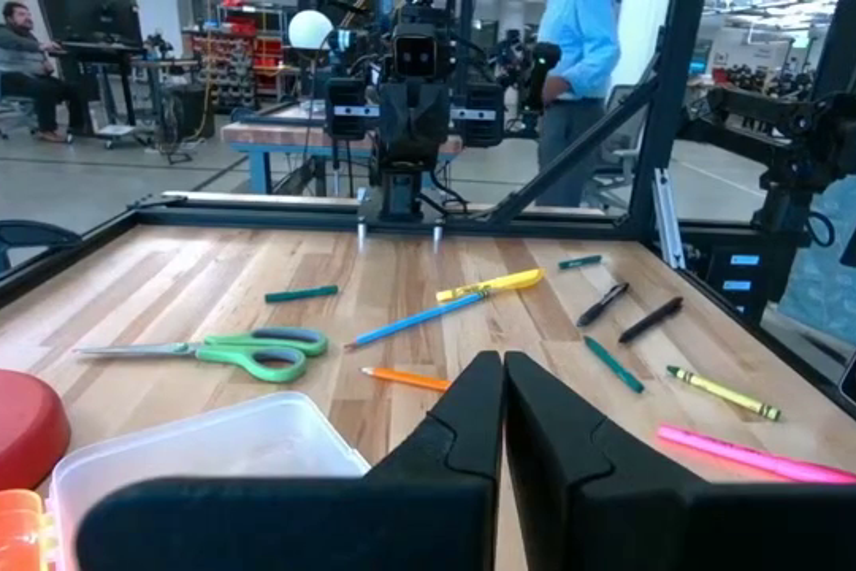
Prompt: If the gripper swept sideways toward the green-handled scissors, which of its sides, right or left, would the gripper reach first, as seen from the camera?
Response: right

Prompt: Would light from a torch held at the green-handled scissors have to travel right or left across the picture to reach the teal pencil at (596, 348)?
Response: right

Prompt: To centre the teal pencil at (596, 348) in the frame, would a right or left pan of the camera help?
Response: right

